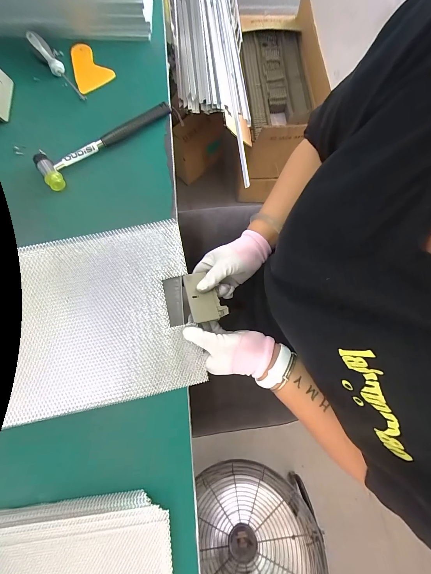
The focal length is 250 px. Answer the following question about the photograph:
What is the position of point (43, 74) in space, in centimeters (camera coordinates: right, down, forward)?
(-31.5, -38.7, 46.3)

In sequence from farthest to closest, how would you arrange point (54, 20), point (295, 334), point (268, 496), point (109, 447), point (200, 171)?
1. point (200, 171)
2. point (268, 496)
3. point (54, 20)
4. point (109, 447)
5. point (295, 334)

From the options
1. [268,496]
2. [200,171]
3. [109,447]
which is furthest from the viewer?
[200,171]

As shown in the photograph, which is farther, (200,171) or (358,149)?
(200,171)

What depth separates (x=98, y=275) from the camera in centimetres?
39.0

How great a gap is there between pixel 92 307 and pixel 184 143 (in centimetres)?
86.6

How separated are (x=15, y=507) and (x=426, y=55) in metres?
0.624

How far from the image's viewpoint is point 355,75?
249 mm

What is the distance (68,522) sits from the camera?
1.004 feet

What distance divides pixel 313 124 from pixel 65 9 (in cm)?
46.3

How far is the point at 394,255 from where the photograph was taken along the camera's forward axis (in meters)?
0.208

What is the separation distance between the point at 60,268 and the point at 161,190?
9.95 inches

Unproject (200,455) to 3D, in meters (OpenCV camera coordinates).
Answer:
(-0.062, 0.676, 1.020)

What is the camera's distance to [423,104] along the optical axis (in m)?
0.186

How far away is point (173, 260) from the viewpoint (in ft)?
1.302

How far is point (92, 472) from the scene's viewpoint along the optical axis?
0.360 meters

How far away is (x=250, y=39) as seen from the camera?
943 mm

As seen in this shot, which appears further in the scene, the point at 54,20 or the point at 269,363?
the point at 54,20

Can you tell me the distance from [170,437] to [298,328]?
284 mm

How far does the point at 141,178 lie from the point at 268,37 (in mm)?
956

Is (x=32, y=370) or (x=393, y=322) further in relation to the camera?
(x=32, y=370)

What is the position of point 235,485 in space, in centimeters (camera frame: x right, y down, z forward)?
(6.7, 65.4, 83.6)

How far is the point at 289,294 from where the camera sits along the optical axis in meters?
0.303
